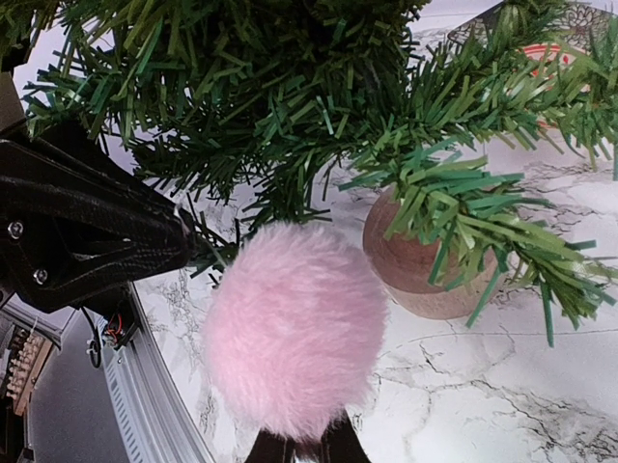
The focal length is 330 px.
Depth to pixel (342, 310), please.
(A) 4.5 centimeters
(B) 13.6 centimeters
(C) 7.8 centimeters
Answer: C
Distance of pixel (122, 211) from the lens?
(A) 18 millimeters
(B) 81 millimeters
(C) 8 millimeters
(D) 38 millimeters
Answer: B
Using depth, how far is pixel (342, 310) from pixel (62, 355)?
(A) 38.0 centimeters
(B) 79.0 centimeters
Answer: B
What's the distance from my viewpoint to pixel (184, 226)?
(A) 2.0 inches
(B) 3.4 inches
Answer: B
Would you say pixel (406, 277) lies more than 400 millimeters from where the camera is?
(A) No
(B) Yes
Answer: A
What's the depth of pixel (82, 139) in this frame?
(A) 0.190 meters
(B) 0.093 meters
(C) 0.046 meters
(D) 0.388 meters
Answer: B
